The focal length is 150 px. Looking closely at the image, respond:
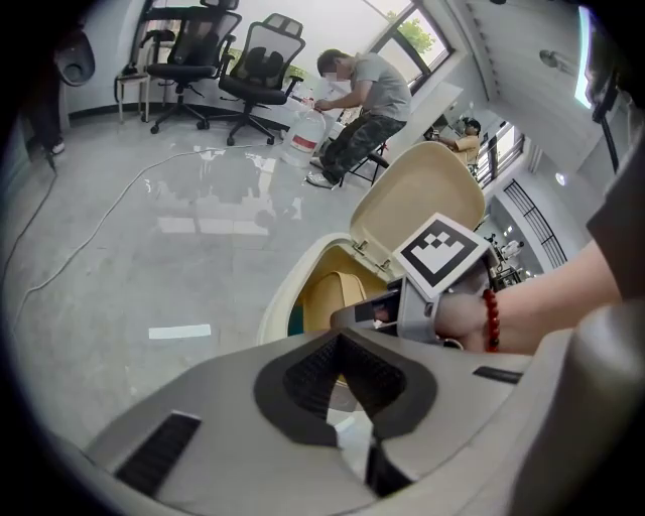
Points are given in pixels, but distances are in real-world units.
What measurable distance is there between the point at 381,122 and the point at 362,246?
974 mm

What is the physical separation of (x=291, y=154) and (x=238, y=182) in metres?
0.503

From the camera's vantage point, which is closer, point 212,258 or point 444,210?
point 444,210

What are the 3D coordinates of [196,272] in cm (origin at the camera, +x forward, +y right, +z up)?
(39.6, -44.2, -6.5)

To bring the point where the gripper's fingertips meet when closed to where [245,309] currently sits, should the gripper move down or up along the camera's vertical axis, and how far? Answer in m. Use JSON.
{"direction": "down", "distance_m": 0.132}

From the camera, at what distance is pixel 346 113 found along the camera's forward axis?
61.34 inches

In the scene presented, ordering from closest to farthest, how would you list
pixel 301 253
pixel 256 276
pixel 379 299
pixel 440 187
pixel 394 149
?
1. pixel 379 299
2. pixel 440 187
3. pixel 256 276
4. pixel 301 253
5. pixel 394 149

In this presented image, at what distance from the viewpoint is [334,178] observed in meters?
1.058

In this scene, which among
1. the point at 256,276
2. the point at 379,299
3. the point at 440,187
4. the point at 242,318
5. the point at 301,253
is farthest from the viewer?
the point at 301,253

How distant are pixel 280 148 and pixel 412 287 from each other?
1.434m

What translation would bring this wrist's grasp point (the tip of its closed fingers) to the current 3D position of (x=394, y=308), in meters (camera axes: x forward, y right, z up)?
(0.034, 0.056, -0.004)

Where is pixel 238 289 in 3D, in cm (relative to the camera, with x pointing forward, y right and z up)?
(45.4, -31.3, -12.4)

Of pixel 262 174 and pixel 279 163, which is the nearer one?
pixel 262 174

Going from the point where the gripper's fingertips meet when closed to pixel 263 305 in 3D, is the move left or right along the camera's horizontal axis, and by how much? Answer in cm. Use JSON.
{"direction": "left", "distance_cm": 24.0}

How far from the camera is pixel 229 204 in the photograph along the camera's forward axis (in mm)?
596

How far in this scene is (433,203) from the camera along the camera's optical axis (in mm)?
212

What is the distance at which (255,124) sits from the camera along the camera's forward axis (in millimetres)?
921

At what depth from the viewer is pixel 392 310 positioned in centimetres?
14.4

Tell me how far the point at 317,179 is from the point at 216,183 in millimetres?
661

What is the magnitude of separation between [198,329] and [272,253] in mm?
376

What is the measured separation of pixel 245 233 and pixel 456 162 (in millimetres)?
677

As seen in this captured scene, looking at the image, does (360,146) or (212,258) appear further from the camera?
(360,146)

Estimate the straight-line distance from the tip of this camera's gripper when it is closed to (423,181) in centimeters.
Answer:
23.0

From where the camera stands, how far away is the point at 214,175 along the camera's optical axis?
617 millimetres

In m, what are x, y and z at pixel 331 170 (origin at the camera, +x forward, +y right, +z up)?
(1.013, -0.006, 0.588)

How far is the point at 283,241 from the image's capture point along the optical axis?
2.169 ft

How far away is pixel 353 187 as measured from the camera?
138.7cm
